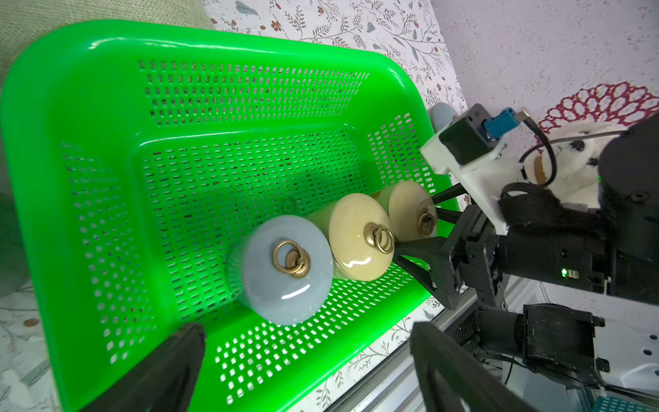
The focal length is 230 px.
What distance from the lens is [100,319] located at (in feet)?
0.433

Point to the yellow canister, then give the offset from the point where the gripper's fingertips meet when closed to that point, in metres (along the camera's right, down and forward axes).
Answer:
(356, 242), offset (0.036, -0.018, 0.112)

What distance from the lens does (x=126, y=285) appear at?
6.52 inches

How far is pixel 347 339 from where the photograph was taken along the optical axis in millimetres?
181

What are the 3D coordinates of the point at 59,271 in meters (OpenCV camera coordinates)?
(-0.132, 0.032, 0.118)

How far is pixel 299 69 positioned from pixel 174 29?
10.9 cm

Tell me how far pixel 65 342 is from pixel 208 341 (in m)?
0.111

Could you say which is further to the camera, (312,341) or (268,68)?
(268,68)

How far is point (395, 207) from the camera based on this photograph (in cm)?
24.6

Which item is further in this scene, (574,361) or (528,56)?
(528,56)

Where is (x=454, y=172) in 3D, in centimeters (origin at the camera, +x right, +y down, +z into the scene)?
(11.3, -2.4, 18.8)

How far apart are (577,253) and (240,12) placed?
41.9 cm

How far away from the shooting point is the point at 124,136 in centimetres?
20.4

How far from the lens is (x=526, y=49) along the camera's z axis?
0.513 metres

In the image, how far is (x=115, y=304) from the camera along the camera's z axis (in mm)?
148

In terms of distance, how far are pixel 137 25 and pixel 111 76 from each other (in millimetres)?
37

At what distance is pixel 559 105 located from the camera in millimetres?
479

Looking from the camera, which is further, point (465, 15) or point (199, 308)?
point (465, 15)
